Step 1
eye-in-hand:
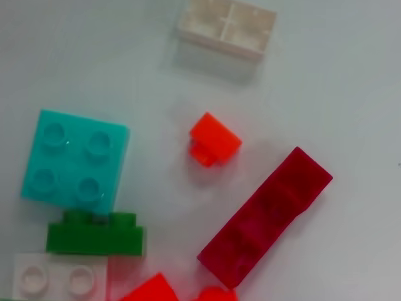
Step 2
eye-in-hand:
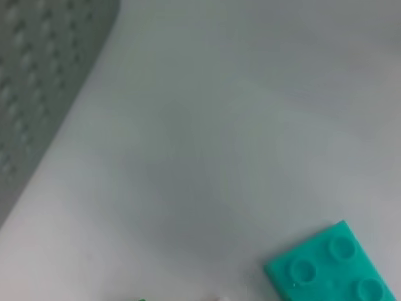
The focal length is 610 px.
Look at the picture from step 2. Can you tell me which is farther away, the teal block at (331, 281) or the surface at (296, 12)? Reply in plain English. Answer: My answer is the surface at (296, 12).
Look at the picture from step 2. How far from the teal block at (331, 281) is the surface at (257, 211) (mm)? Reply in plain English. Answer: Close to 33 mm.
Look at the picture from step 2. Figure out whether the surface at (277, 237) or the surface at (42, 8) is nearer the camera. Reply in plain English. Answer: The closer one is the surface at (42, 8).
